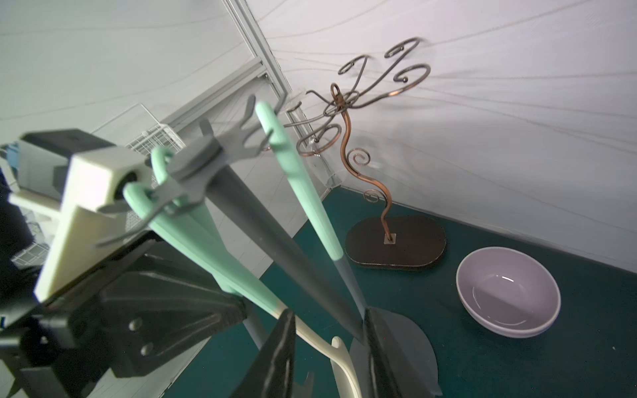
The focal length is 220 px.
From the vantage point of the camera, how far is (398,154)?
0.494m

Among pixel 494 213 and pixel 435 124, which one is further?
pixel 494 213

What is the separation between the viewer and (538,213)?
372mm

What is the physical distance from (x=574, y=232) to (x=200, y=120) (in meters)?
0.704

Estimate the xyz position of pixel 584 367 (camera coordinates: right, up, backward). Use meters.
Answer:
(0.322, -0.202, -0.277)

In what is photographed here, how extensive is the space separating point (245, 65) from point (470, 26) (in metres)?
0.434

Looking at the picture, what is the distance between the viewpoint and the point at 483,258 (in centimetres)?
35.8

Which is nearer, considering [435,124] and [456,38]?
[456,38]

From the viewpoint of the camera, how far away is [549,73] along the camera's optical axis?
26.1 cm

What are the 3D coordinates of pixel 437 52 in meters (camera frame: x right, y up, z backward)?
(0.156, 0.185, -0.314)

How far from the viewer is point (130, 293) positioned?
0.431ft

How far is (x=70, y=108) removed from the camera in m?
0.364

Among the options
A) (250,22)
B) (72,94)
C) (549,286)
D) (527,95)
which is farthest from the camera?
(250,22)

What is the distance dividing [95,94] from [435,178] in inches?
25.36

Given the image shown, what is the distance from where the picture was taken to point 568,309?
318 millimetres

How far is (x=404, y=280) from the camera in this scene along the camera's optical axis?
444 millimetres

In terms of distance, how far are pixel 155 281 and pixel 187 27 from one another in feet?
1.627

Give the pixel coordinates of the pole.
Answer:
[262,223]
